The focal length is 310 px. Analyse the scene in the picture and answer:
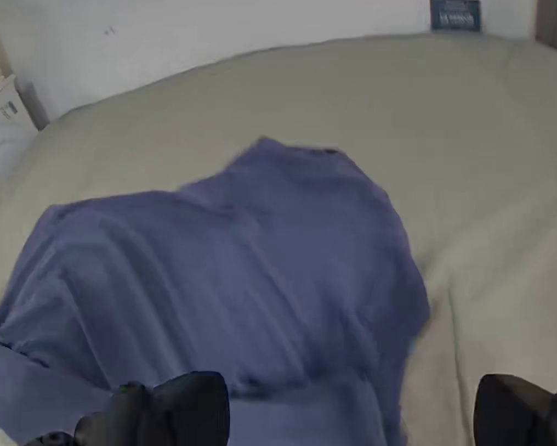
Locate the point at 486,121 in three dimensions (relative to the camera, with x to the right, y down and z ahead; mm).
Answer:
(305, -161, 383)

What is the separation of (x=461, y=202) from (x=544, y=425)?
298 millimetres

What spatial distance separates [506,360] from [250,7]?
115.7 centimetres

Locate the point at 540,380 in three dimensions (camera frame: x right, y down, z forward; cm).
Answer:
(19.6, 12.5, 15.9)

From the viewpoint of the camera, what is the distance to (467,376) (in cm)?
18.7

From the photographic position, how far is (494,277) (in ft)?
0.757

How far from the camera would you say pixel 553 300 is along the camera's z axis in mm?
194

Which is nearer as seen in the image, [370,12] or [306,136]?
[306,136]

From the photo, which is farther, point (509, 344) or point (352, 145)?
point (352, 145)

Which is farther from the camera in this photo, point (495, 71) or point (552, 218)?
point (495, 71)

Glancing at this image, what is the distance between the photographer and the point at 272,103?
1.953ft

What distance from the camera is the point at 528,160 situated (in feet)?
1.005

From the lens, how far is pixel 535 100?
0.390 metres

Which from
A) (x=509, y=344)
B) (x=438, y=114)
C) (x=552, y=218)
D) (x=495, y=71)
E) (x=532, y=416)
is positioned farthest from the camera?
(x=495, y=71)

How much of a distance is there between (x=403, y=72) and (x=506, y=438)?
673 millimetres

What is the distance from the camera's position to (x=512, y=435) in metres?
0.056

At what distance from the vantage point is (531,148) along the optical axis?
317 mm

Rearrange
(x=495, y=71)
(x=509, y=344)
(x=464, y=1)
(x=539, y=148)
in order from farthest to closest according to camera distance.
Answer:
1. (x=464, y=1)
2. (x=495, y=71)
3. (x=539, y=148)
4. (x=509, y=344)

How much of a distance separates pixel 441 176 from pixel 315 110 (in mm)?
271

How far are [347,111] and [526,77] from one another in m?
0.403

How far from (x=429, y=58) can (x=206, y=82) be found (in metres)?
0.606

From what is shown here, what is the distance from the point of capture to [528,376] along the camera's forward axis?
0.165 meters

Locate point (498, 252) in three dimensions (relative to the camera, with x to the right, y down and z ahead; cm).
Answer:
(20.8, 2.7, 24.6)
